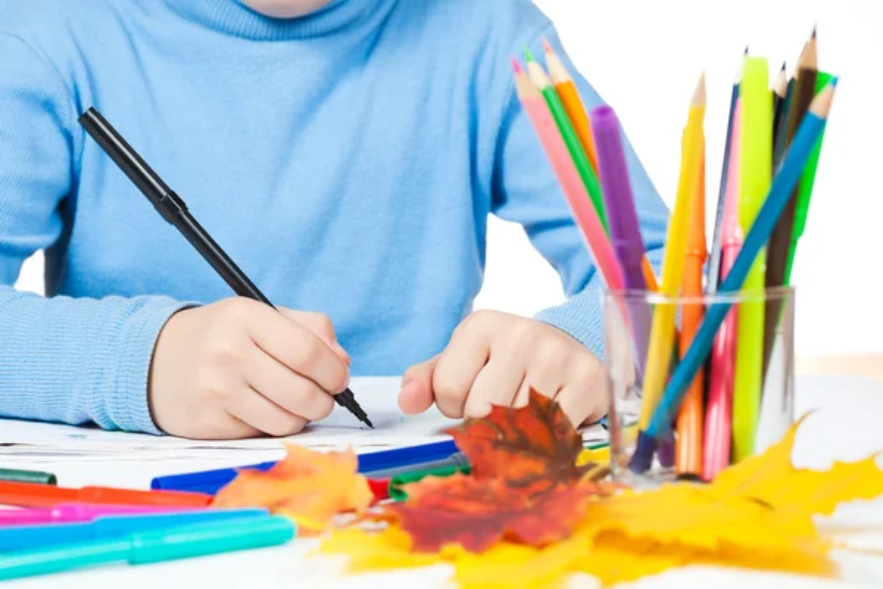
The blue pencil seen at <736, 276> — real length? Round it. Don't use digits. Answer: Seventeen centimetres
